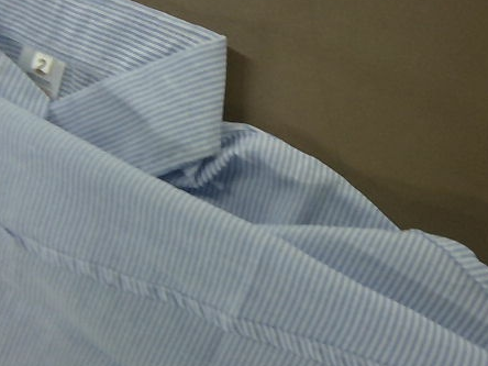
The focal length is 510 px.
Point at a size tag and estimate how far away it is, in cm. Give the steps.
Position in the image: (43, 67)
Edges: (34, 82), (47, 55)
Span in pixels = sqrt((47 - 34)**2 + (82 - 55)**2) = 30 px
Physical span ~ 1.4 cm
Distance from the camera = focal length * physical span / span in pixels = 510 * 1.4 / 30 = 23.8 cm
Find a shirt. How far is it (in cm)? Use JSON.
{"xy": [125, 242], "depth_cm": 20.1}
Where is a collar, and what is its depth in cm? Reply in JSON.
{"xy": [140, 95], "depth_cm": 21.0}
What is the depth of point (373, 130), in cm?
19.7
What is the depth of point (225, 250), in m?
0.19
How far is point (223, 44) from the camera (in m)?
0.20
